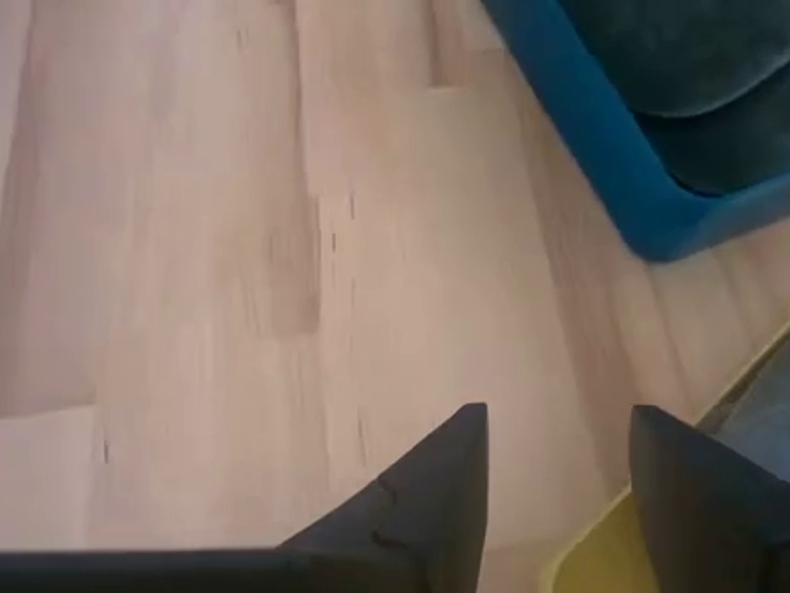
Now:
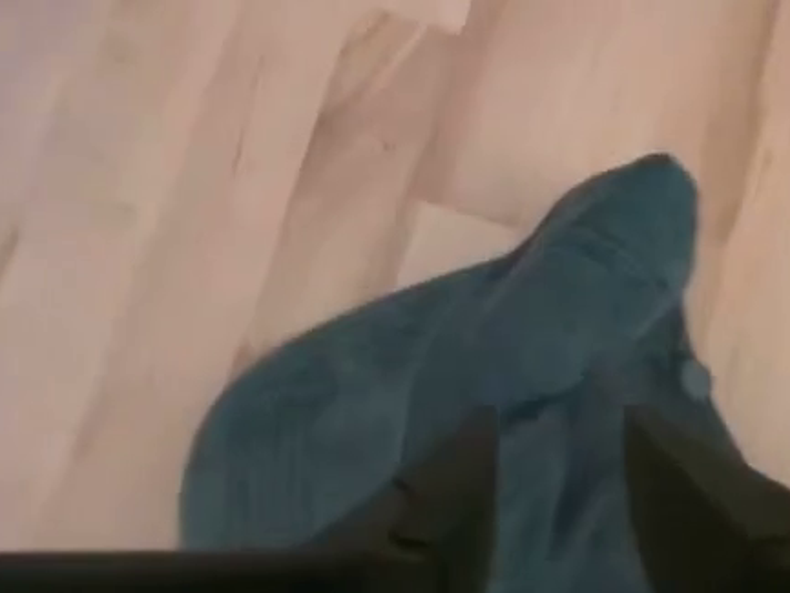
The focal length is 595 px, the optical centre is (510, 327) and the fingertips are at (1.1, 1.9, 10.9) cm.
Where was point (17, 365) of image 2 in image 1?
out of view
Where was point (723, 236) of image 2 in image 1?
[311, 328]
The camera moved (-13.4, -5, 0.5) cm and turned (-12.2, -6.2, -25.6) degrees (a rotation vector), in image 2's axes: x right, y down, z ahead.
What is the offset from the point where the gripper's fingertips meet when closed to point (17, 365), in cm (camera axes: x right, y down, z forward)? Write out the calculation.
Match in image 1: out of view, so can't triangulate
Depth ≈ 22.0 cm
Right of the camera ≈ -18.5 cm
Down from the camera ≈ 1.4 cm
Offset = (right, down, depth) − fingertips = (-18.5, 1.4, 22.0) − (1.1, 1.9, 10.9) = (-19.6, -0.5, 11.1) cm
Between the fingers? no
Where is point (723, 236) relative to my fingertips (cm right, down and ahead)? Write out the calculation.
Match in image 1: (311, 328)
Lens distortion: small
Without the rotation = (311, 328) rotated by (12.2, 6.2, 25.6) degrees = (420, 132)
Parallax in x = 420 − 723 = -303 px
Pixels from centre = 420 − 510 = -90 px
Depth = (focal length × move right − pixels from centre × move ahead) / parallax = (595 × (-13.4) − (-90) × 0.5) / (-303) = (-7973 − (-45)) / (-303) = -7928 / (-303) = 26.2 cm
Right of the camera = (x − centre x) × depth / focal length = (723 − 510) × 26.2 / 595 = 9.4 cm
Down from the camera = (y − centre y) × depth / focal length = (236 − 327) × 26.2 / 595 = -4.0 cm
Offset = (right, down, depth) − fingertips = (9.4, -4.0, 26.2) − (1.1, 1.9, 10.9) = (8.3, -5.9, 15.3) cm
Between the fingers? no
